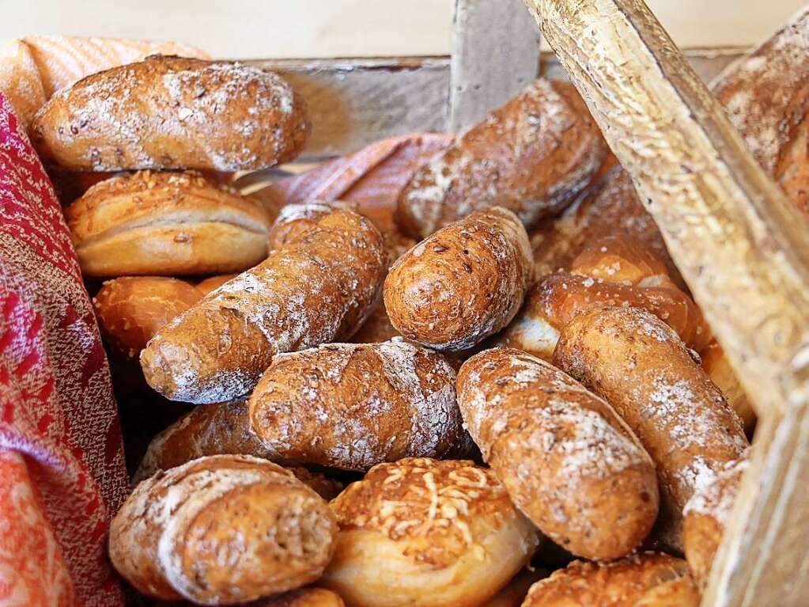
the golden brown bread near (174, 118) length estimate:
145 mm.
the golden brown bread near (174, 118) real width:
58 mm.
